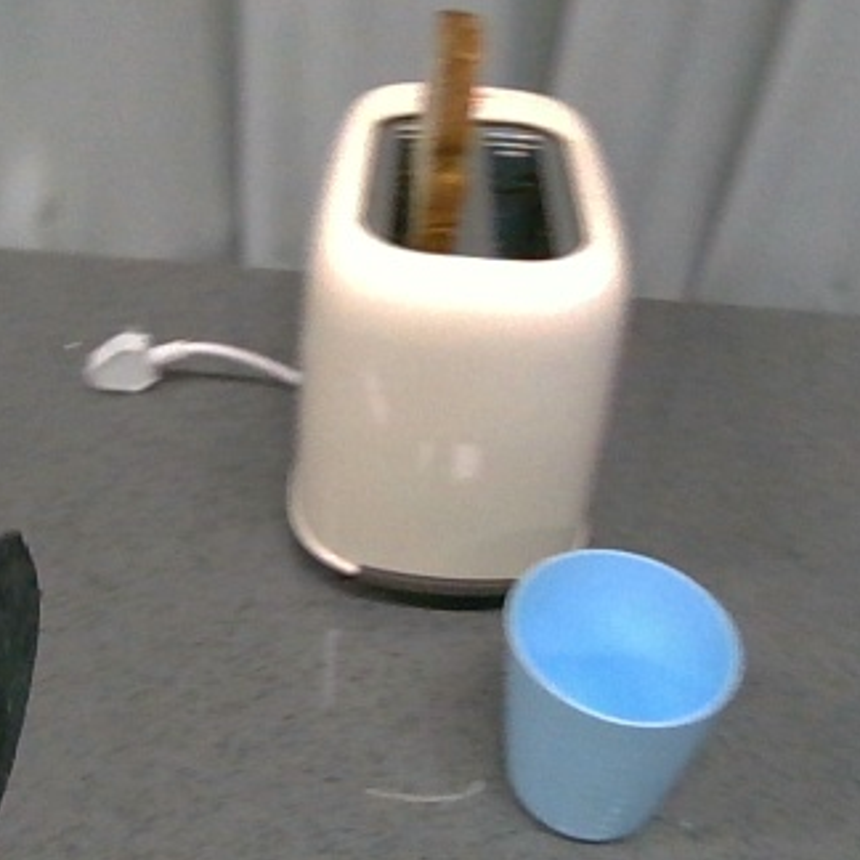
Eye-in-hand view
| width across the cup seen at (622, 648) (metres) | 0.076 |
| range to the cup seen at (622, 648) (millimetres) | 418 |
